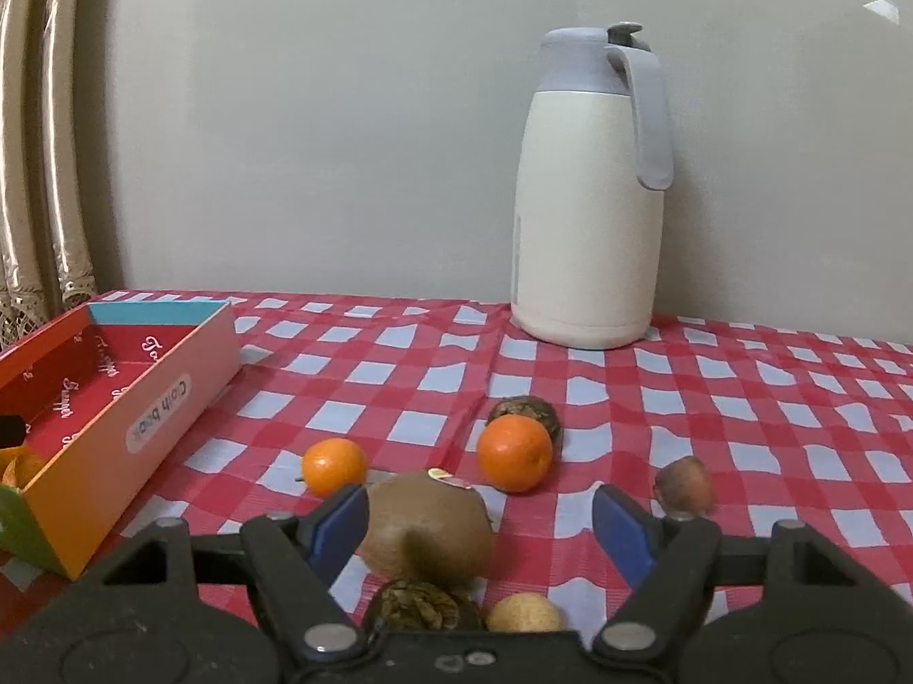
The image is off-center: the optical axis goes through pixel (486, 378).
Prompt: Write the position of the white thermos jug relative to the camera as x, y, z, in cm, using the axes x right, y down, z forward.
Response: (8.4, -15.1, 35.2)

